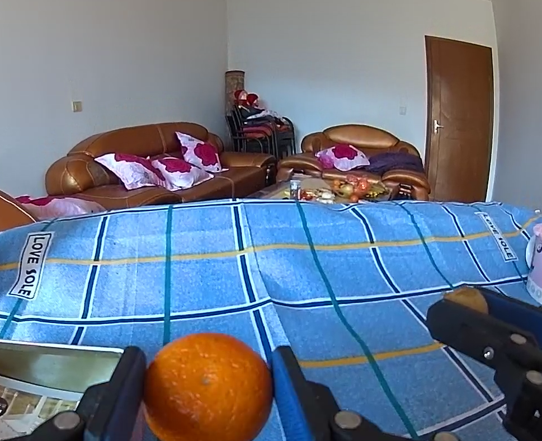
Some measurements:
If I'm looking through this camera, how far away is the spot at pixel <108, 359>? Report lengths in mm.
about 169 mm

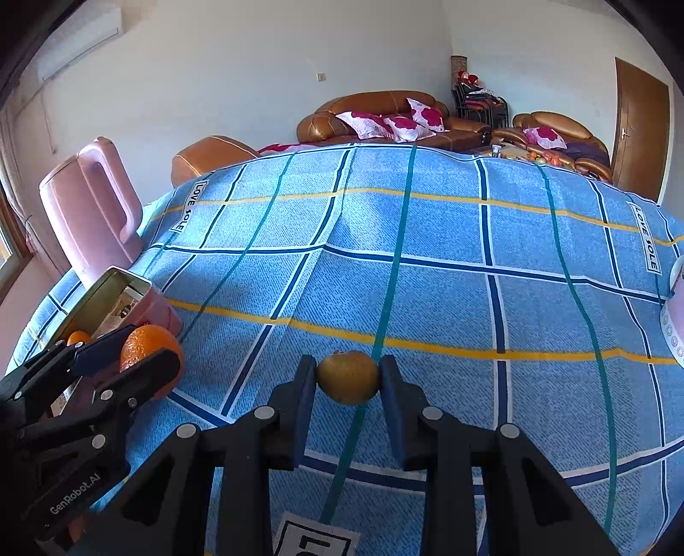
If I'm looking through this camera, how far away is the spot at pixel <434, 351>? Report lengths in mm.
about 148 mm

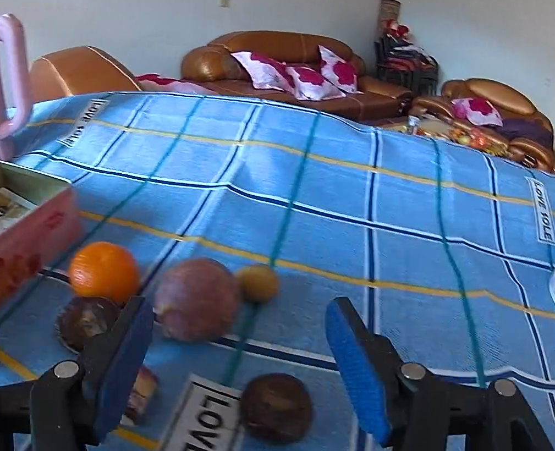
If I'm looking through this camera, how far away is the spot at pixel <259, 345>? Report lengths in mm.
about 193 mm

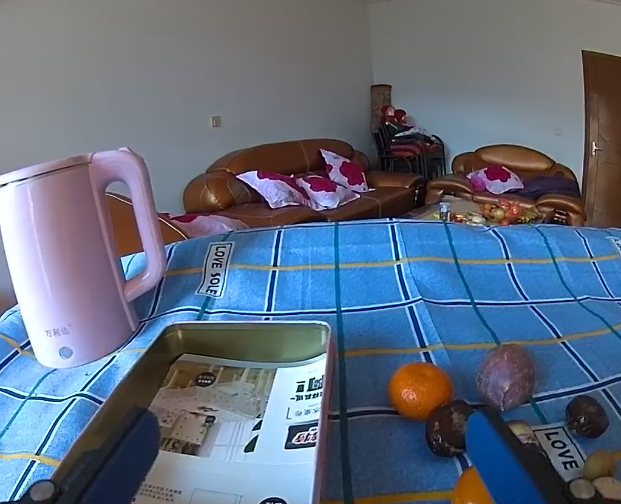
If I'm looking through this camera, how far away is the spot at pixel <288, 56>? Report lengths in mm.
about 3213 mm

